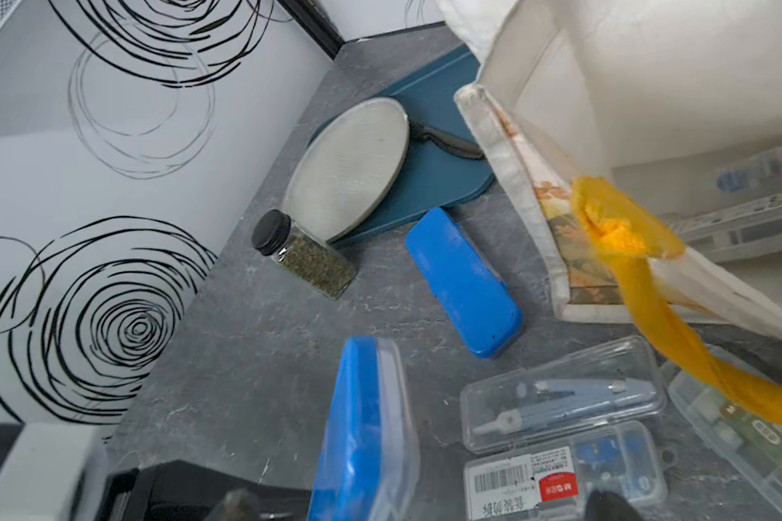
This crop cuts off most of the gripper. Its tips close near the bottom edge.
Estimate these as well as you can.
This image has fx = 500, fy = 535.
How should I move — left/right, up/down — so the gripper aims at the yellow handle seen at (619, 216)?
61 mm to the right, 21 mm up

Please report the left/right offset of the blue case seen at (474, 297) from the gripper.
40 mm to the right

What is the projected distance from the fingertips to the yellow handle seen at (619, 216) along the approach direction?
Approximately 81 mm

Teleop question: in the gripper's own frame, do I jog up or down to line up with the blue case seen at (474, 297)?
Down

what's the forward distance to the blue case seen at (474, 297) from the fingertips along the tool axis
Approximately 286 mm

